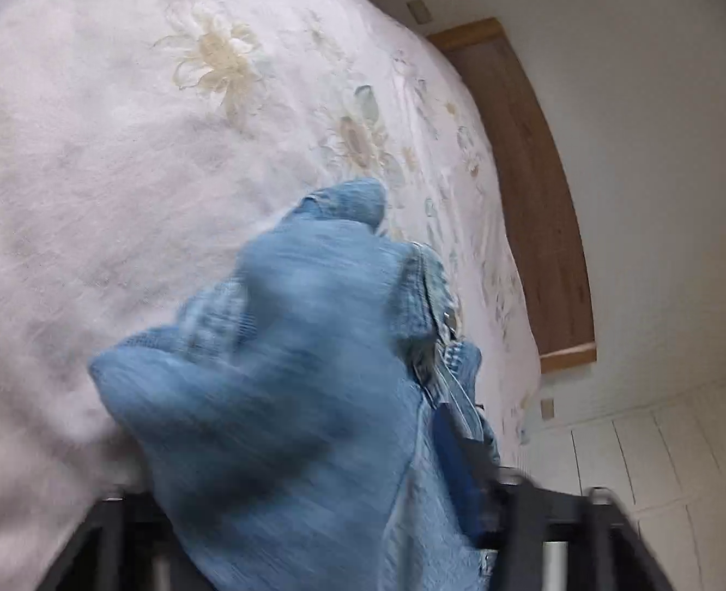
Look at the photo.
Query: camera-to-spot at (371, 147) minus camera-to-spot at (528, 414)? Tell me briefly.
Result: Around -1.64 m, I think.
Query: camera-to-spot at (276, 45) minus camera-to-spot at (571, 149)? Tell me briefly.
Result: Around -1.12 m, I think.
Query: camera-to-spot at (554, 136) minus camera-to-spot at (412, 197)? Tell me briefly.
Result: Around 0.91 m, I think.
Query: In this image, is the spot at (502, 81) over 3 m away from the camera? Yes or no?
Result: No
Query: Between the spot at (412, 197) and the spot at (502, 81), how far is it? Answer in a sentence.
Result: They're about 1.39 m apart.
